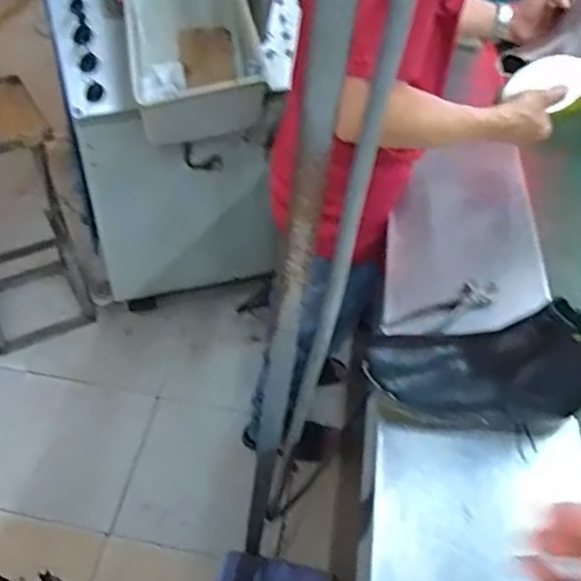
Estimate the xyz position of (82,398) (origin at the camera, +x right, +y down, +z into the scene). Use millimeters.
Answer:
(-599, 311, 1582)

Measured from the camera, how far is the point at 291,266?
0.539m

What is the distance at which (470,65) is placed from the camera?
1.455 m

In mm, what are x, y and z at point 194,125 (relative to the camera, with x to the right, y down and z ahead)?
(-206, -345, 1218)

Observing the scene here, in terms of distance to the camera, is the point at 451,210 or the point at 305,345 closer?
the point at 305,345

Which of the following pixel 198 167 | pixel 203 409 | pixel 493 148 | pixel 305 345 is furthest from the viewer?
pixel 203 409

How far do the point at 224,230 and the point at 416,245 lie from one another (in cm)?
83.0

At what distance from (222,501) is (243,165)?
88.8cm

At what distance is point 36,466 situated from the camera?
1.438m

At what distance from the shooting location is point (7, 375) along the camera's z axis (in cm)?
160.7

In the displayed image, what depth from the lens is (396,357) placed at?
0.704m

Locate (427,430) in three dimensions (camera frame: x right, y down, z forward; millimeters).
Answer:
(161, 169, 693)

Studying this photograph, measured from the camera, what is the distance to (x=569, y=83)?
0.886 meters

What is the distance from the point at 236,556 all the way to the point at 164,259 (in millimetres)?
910

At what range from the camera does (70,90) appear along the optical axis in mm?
1258

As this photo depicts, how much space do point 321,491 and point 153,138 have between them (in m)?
0.921

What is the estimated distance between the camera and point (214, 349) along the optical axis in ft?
5.713

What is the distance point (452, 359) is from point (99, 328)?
4.324ft

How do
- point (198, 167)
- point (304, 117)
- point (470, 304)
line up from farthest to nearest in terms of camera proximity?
point (198, 167) > point (470, 304) > point (304, 117)

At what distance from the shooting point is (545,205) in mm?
1098

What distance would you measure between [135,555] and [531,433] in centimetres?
98.8

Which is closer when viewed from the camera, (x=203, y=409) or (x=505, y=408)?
(x=505, y=408)
